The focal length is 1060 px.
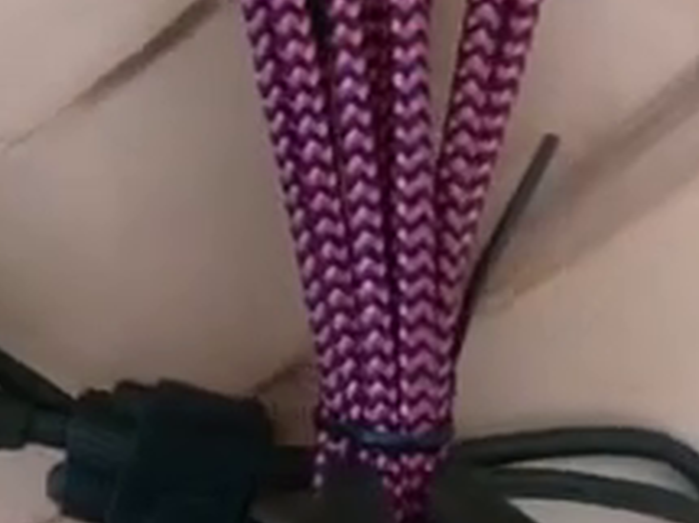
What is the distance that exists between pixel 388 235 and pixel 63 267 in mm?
38

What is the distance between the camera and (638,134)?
0.119m

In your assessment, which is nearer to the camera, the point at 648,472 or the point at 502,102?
the point at 502,102

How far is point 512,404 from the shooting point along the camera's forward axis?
0.409 ft

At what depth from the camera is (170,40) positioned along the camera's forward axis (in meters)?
0.113

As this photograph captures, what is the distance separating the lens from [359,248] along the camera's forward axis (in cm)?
10.3

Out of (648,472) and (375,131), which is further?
(648,472)

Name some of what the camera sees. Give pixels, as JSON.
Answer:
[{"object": "magenta braided USB cable", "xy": [388, 102]}]

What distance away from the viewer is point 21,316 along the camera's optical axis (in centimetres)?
11.8

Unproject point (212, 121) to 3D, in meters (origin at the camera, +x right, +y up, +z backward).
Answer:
(-0.015, 0.015, -0.115)

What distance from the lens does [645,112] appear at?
11.9 cm

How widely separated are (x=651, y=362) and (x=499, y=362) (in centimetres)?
1.8

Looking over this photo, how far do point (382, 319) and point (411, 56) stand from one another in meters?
0.025

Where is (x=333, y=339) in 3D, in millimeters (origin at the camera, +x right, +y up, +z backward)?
(-2, -8, -105)

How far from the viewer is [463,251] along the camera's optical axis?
0.348ft

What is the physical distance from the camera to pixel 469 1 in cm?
10.3

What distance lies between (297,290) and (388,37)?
32mm
